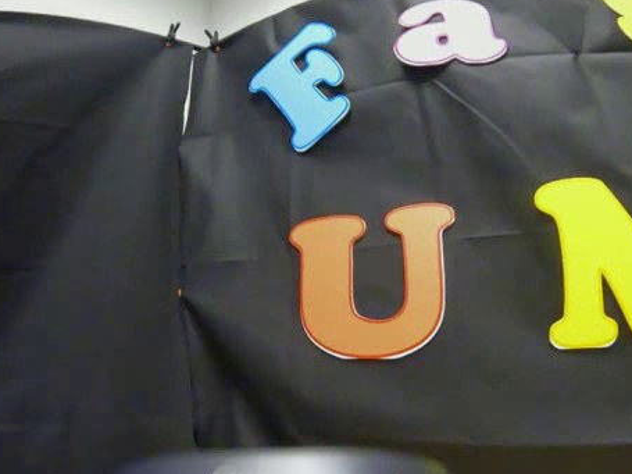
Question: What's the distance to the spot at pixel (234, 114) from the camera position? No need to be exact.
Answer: Approximately 39 inches

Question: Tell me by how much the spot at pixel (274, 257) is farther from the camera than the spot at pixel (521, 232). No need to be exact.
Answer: Approximately 9 inches

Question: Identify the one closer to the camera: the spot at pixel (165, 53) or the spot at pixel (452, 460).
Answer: The spot at pixel (452, 460)

